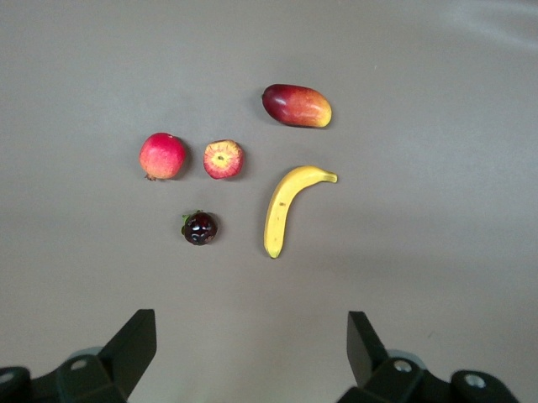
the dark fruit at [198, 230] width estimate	62 mm
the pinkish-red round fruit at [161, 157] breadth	75 mm
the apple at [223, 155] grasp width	66 mm
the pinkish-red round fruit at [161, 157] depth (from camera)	538 mm
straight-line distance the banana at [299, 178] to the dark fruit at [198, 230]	200 mm
